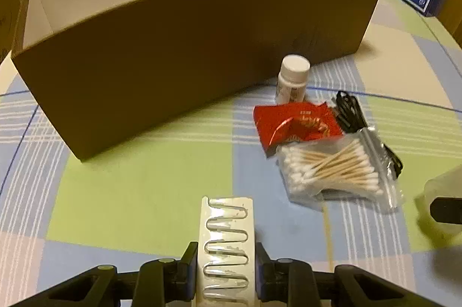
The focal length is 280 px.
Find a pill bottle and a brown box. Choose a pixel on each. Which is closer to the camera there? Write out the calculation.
Pill bottle: at (292, 79), depth ≈ 22.5 cm
Brown box: at (196, 67), depth ≈ 20.4 cm
Comparison: 20.4 < 22.5
Answer: brown box
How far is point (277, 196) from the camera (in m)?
0.210
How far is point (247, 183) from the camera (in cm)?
21.5
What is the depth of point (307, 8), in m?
0.201
